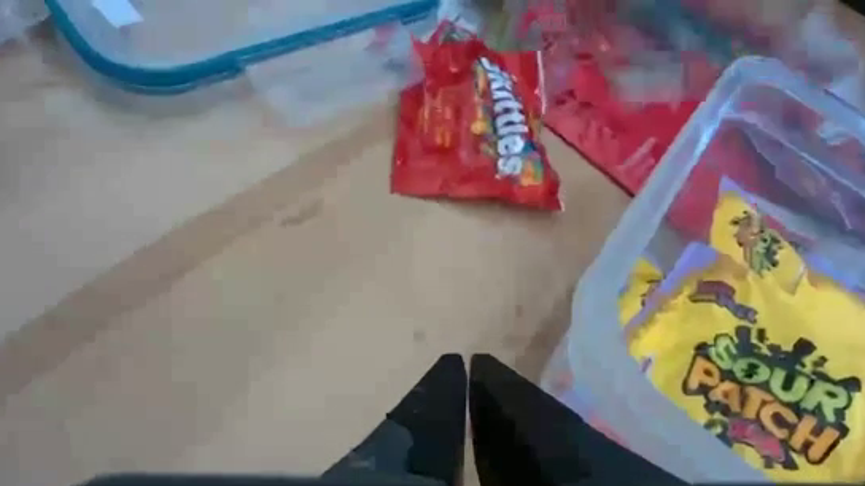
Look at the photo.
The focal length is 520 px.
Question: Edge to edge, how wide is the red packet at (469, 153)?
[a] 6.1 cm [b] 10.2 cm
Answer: a

